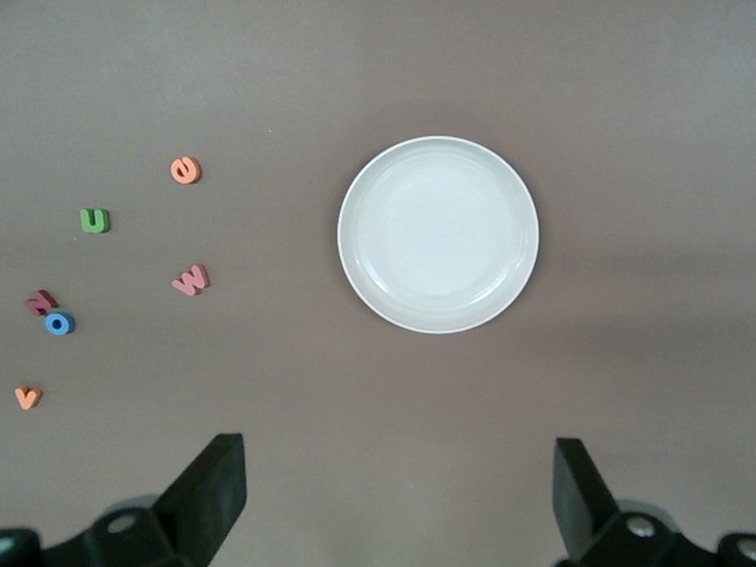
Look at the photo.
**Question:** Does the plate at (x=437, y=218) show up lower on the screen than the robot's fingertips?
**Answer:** no

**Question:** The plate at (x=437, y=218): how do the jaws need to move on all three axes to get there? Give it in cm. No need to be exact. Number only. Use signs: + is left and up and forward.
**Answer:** (-1, 6, 38)

